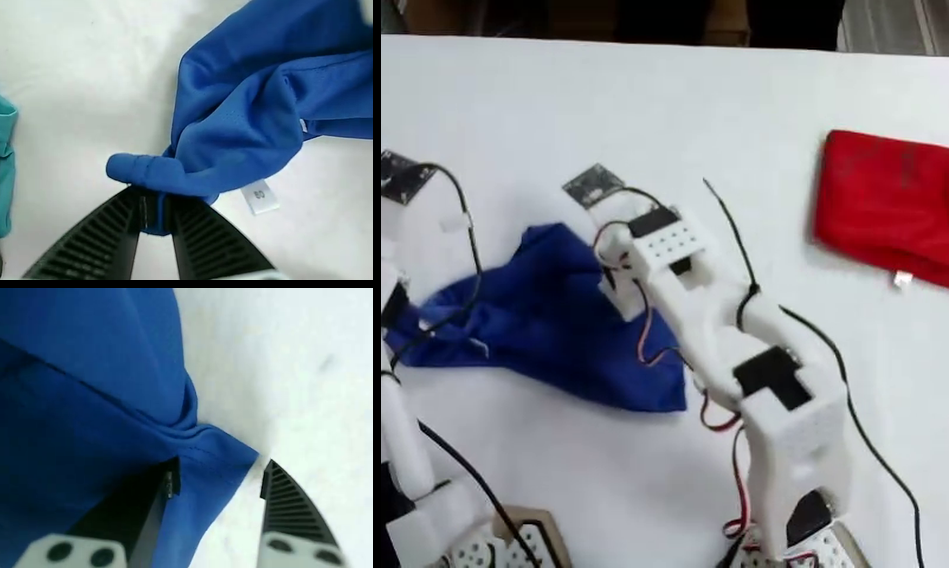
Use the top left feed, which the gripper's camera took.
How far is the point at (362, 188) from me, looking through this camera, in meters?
0.200 meters
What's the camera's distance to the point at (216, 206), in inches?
8.3 inches
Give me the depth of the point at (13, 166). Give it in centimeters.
21.1 centimeters
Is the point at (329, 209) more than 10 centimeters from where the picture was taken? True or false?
True
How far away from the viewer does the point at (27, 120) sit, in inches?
8.0 inches
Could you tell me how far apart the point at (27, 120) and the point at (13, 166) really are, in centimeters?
3.5 centimeters
